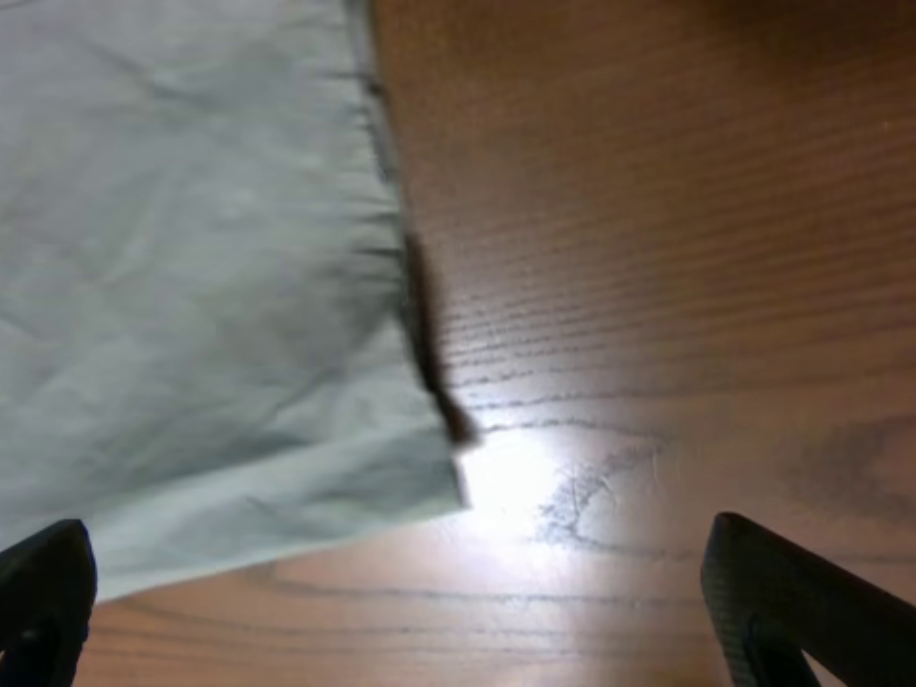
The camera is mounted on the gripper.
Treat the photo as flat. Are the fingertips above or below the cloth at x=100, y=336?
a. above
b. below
b. below
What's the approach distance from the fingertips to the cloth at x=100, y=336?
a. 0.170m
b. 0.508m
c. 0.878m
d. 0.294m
a. 0.170m
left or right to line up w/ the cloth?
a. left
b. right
a. left
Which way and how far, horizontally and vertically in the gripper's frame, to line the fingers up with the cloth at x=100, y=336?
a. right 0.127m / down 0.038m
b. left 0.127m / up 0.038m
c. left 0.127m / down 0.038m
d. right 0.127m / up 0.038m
c. left 0.127m / down 0.038m
